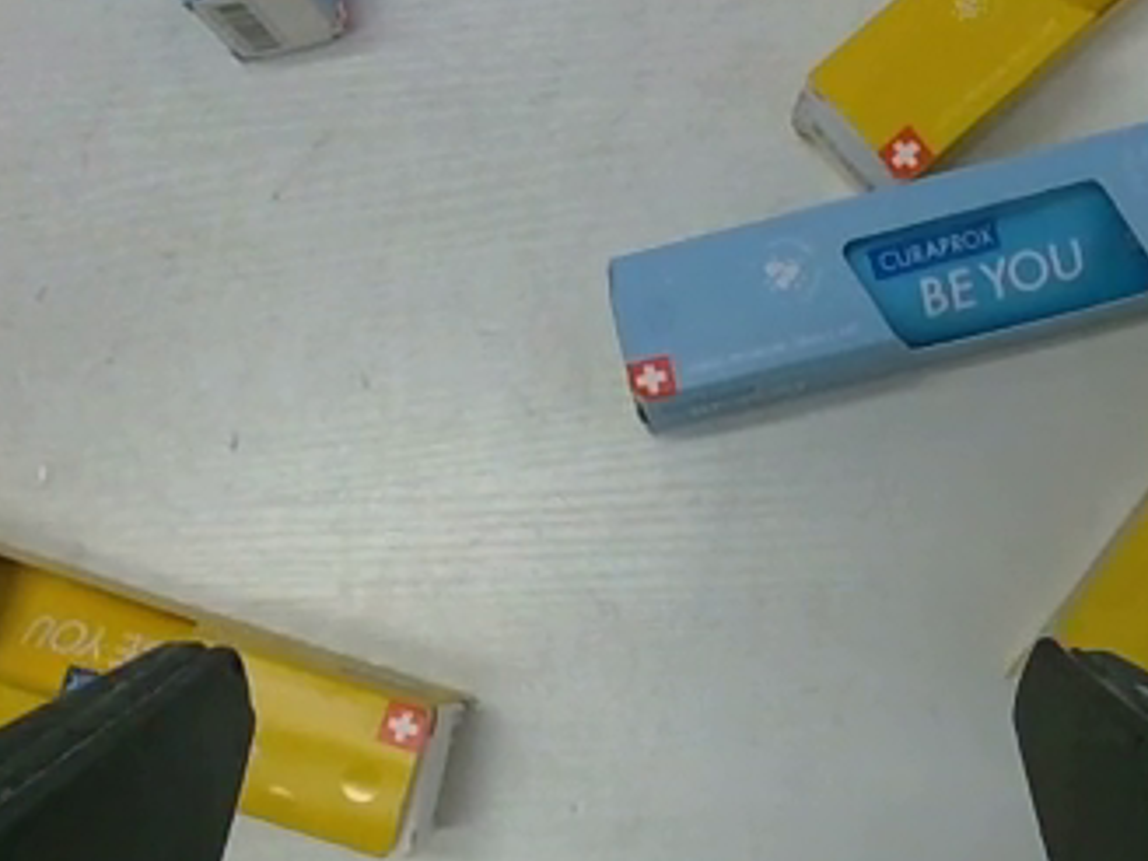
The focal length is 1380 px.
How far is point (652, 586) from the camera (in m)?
0.35
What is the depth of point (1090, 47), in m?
0.36
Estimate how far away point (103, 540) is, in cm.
36.5
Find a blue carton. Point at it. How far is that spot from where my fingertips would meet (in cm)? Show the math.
Where the fingertips would meet: pixel (605, 649), depth ≈ 14.9 cm
Blue carton: pixel (953, 271), depth ≈ 32.6 cm
Ahead = object depth - fingertip depth = 32.6 - 14.9 = 17.7 cm
Right of the fingertips ≈ 7.9 cm
Down from the fingertips ≈ -6.7 cm
Total distance = √(ahead² + right² + down²) = √(17.7² + 7.9² + (-6.7)²) = 20.5 cm
